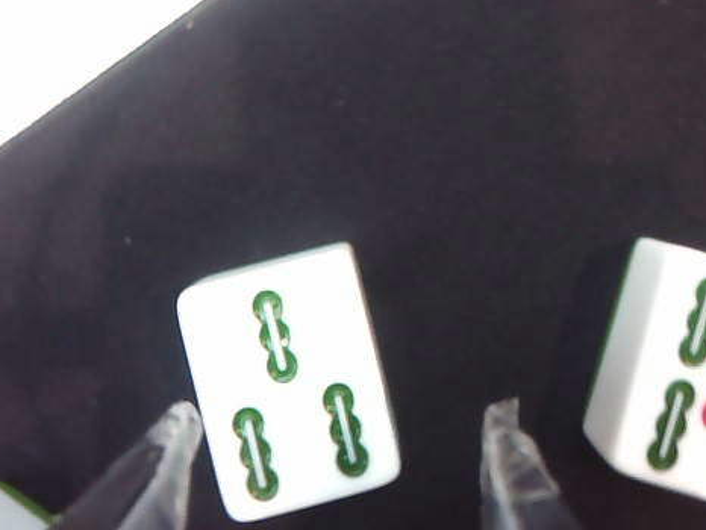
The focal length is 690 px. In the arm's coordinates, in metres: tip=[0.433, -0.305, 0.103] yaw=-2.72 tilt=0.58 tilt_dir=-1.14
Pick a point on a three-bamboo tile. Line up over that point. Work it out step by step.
Three-bamboo tile: pixel (288, 377)
Going straight down, the gripper lands at: (349, 389)
Error right in the image ≈ -0.011 m
Error up in the image ≈ 0.002 m
Image right, in the arm's axes = (cos(yaw), sin(yaw)) = (cos(-2.72), sin(-2.72)) = (-0.912, -0.409)
Image up, in the arm's axes = (-sin(yaw), cos(yaw)) = (0.409, -0.912)
Move = error right × image right + error up × image up = -0.011 × (-0.912, -0.409) + 0.002 × (0.409, -0.912) = (0.011, 0.003) m
Target = tip + move = (0.433, -0.305) + (0.011, 0.003) = (0.444, -0.302) m
Distance to move = √(0.011² + 0.003²) = 0.011 m
Lined up to begin with (within 0.02 m)? 0.011 < 0.02, so yes
